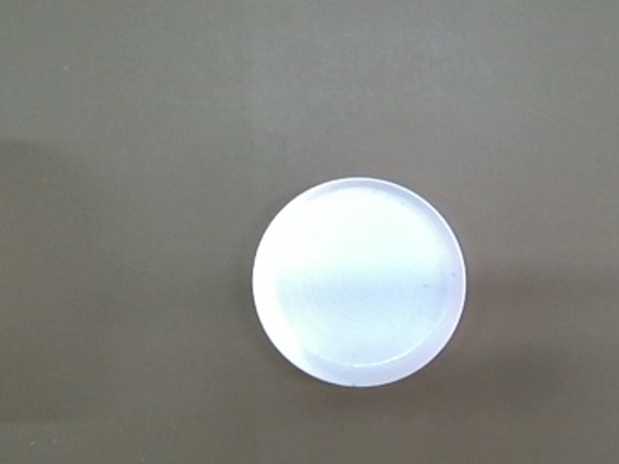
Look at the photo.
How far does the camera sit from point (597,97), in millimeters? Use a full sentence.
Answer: Seen from the camera, point (597,97) lies at a depth of 541 mm.
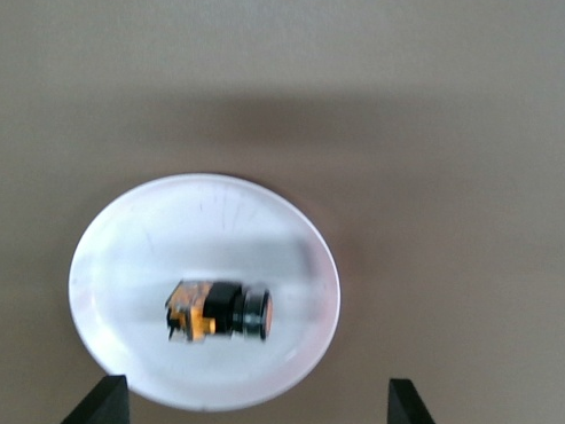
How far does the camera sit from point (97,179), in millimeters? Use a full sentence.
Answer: Seen from the camera, point (97,179) lies at a depth of 294 mm.
